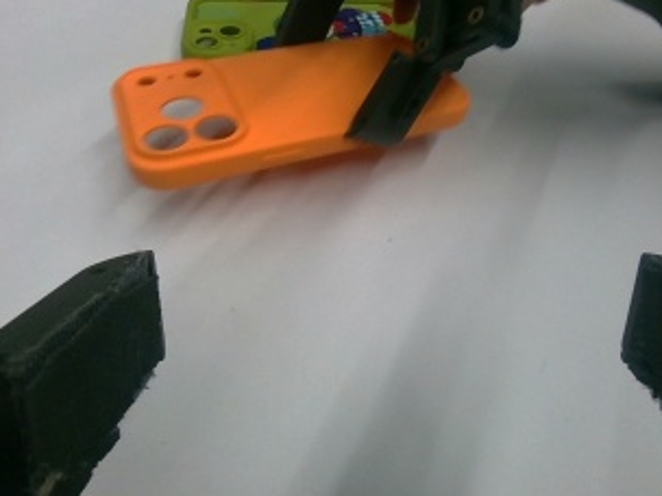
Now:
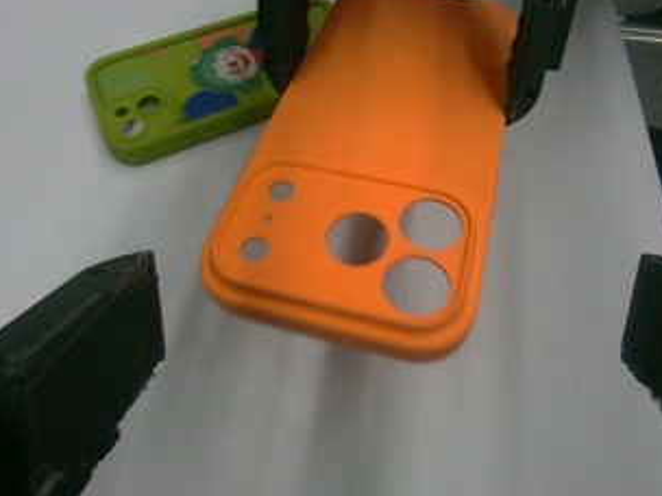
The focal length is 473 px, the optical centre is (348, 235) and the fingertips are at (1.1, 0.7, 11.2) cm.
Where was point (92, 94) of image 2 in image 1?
[188, 13]
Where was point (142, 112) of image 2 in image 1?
[222, 34]
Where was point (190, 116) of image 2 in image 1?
[259, 48]
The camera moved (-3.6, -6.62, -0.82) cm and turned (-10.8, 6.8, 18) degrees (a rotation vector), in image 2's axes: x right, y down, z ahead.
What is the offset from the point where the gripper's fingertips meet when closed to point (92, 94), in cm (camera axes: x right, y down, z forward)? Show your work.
Same point in image 1: (188, 13)
Lens distortion: small
With the camera's turn undone = (188, 13) rotated by (10.8, -6.8, -18) degrees = (13, -41)
Disparity in y = -41 - 94 = -135 px
Pixels from centre = -41 - 235 = -276 px
Depth = (focal length * move down - pixels from centre * move ahead) / disparity = (473 * (-6.62) - (-276) * (-0.82)) / (-135) = (-3131.26 - 226.32) / (-135) = -3357.58 / (-135) = 24.9 cm
Right of the camera = (x - centre x) * depth / focal length = (92 - 348) * 24.9 / 473 = -13.5 cm
Down from the camera = (y - centre y) * depth / focal length = (94 - 235) * 24.9 / 473 = -7.4 cm
Offset = (right, down, depth) - fingertips = (-13.5, -7.4, 24.9) - (1.1, 0.7, 11.2) = (-14.6, -8.1, 13.7) cm
Would the fingertips close on that exact spot? no
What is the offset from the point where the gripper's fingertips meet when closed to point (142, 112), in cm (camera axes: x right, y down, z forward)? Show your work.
Same point in image 1: (222, 34)
Lens distortion: small
With the camera's turn undone = (222, 34) rotated by (10.8, -6.8, -18) degrees = (63, -26)
Disparity in y = -26 - 112 = -138 px
Pixels from centre = -26 - 235 = -261 px
Depth = (focal length * move down - pixels from centre * move ahead) / disparity = (473 * (-6.62) - (-261) * (-0.82)) / (-138) = (-3131.26 - 214.02) / (-138) = -3345.28 / (-138) = 24.2 cm
Right of the camera = (x - centre x) * depth / focal length = (142 - 348) * 24.2 / 473 = -10.5 cm
Down from the camera = (y - centre y) * depth / focal length = (112 - 235) * 24.2 / 473 = -6.3 cm
Offset = (right, down, depth) - fingertips = (-10.5, -6.3, 24.2) - (1.1, 0.7, 11.2) = (-11.6, -7.0, 13.0) cm
Would the fingertips close on that exact spot? no
